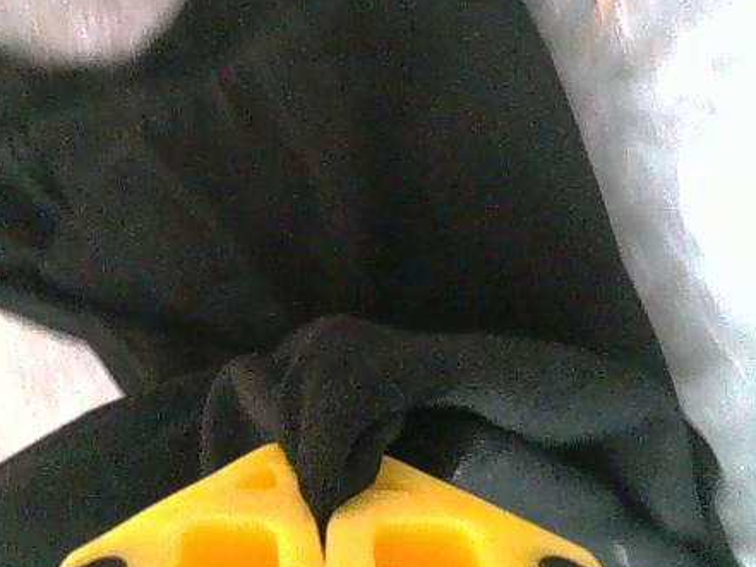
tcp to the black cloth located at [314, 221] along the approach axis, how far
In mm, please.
The black cloth located at [314, 221]: 114 mm.

